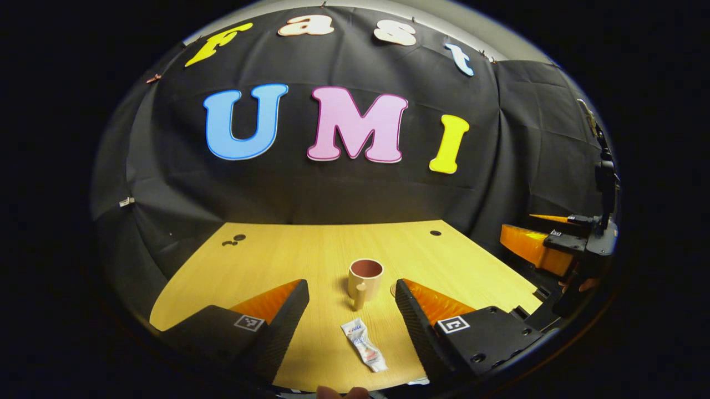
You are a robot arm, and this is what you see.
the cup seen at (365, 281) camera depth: 322 mm
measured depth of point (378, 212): 769 mm
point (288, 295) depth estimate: 119 mm
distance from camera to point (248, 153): 545 mm
